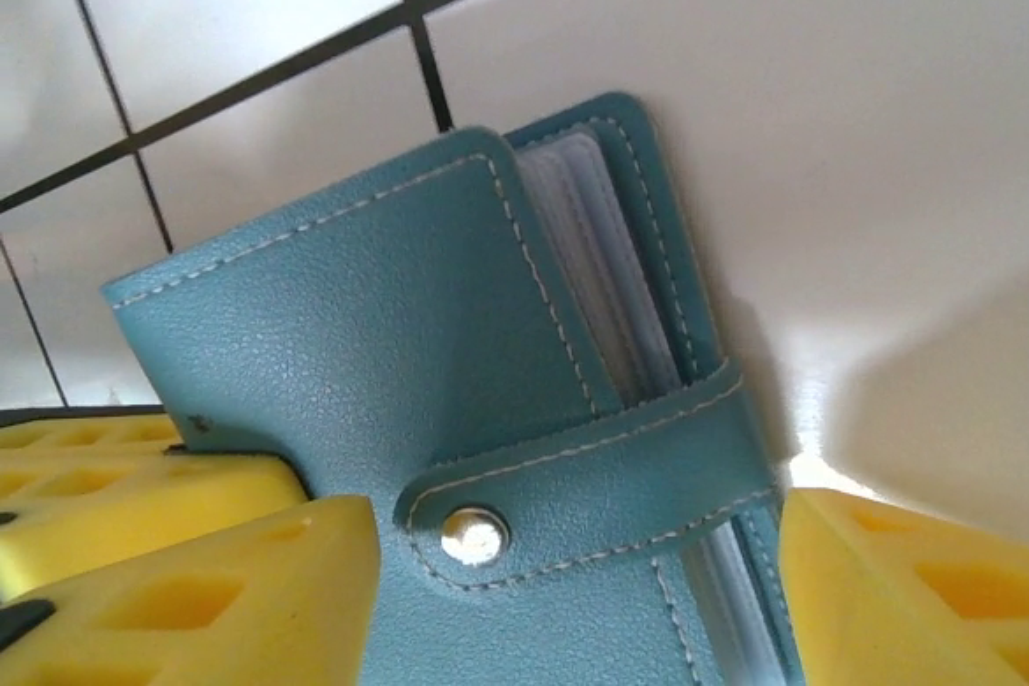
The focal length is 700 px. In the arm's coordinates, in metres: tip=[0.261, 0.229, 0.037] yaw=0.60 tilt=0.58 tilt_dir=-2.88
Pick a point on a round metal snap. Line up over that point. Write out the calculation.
Round metal snap: pixel (475, 535)
Going straight down, the gripper lands at: (581, 524)
Gap right in the image ≈ -0.014 m
Gap up in the image ≈ -0.003 m
Image right, in the arm's axes = (cos(yaw), sin(yaw)) = (cos(0.60), sin(0.60)) = (0.825, 0.565)
Image up, in the arm's axes = (-sin(yaw), cos(yaw)) = (-0.565, 0.825)
Move = gap right * image right + gap up * image up = -0.014 * (0.825, 0.565) + (-0.003) * (-0.565, 0.825) = (-0.010, -0.010) m
Target = tip + move = (0.261, 0.229) + (-0.010, -0.010) = (0.251, 0.219) m
Length of the move = sqrt((-0.010)^2 + (-0.010)^2) = 0.014 m
Already lined up (within 0.02 m)? 0.014 < 0.02, so yes
